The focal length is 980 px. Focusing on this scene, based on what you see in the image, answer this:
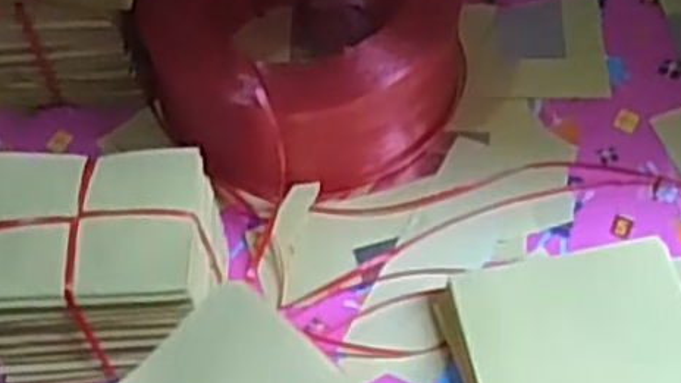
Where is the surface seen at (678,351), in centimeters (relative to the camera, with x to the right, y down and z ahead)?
(23.0, 10.9, 66.7)

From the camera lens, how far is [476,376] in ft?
2.242

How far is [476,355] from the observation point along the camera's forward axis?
68.5 cm

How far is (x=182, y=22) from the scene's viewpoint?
79.4 cm

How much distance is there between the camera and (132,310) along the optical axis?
2.102ft

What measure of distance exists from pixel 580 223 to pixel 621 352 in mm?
153

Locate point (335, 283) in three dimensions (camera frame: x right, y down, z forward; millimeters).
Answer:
(-4, 73, 765)

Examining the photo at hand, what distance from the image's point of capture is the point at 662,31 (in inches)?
35.13

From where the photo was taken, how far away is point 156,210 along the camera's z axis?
25.95 inches

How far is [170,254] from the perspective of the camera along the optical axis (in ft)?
2.090

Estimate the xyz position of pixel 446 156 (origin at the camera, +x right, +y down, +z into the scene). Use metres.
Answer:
(0.089, -0.029, 0.827)

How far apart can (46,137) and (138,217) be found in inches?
10.96

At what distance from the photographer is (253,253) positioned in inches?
30.61

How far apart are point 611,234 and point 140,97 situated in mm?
419

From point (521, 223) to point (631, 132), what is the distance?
13.1 cm

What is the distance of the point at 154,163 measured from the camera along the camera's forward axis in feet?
2.226

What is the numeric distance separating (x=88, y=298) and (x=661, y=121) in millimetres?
497

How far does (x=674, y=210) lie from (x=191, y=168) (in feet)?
1.263
